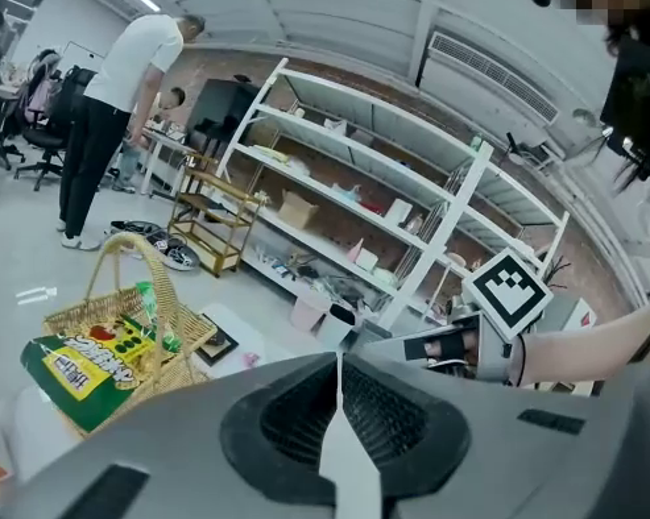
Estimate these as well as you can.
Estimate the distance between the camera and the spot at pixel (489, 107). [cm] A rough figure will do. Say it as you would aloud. One hundred twenty-three centimetres
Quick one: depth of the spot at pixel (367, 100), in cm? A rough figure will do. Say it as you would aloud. One hundred thirty-one centimetres
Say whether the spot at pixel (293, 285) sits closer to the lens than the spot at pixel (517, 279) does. No
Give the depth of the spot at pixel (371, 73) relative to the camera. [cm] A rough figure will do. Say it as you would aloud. One hundred seventy-one centimetres
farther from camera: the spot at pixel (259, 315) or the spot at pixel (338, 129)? The spot at pixel (338, 129)
